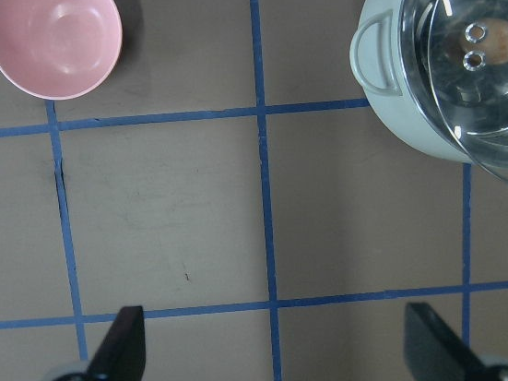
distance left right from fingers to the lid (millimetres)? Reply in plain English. For the lid: 231 millimetres to the right.
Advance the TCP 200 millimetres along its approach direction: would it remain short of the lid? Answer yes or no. Yes.
